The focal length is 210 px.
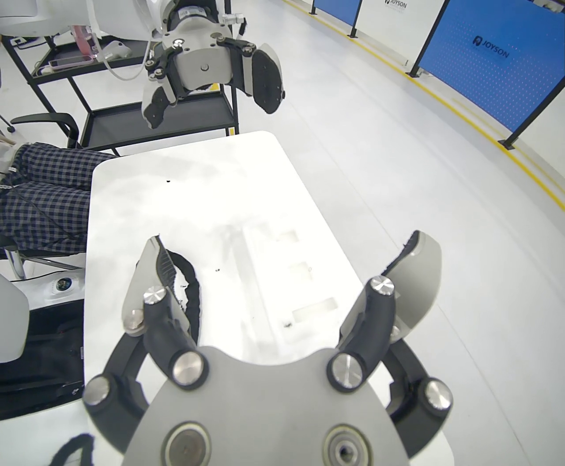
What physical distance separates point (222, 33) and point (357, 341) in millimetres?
296

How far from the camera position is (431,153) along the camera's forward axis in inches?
70.02

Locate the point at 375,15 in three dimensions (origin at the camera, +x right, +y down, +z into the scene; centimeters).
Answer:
(147.9, -301.6, 278.2)

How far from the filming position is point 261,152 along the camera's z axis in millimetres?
704

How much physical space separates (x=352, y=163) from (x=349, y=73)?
165.8cm

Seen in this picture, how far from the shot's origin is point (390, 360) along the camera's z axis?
3.05 inches

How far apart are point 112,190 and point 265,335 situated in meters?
0.57

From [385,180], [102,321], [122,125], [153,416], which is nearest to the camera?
[153,416]

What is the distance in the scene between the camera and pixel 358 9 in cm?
296.4

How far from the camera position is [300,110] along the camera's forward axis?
198.2 cm

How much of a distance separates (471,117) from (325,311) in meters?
3.08

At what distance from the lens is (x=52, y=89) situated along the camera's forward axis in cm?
198.1

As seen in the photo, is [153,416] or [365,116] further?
[365,116]

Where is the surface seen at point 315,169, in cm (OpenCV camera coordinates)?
(30.5, -41.1, 157.7)

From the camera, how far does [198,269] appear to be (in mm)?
494

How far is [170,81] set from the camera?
21.1 cm

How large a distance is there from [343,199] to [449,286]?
801 millimetres

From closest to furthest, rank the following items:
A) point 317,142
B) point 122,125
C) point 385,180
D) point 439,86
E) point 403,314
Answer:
1. point 403,314
2. point 122,125
3. point 385,180
4. point 317,142
5. point 439,86

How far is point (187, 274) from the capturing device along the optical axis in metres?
0.48

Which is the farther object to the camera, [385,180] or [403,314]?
[385,180]

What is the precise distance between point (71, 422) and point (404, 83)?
376.6cm

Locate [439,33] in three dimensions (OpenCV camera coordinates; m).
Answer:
(1.940, -2.217, 2.180)

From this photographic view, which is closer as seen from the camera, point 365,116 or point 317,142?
point 317,142
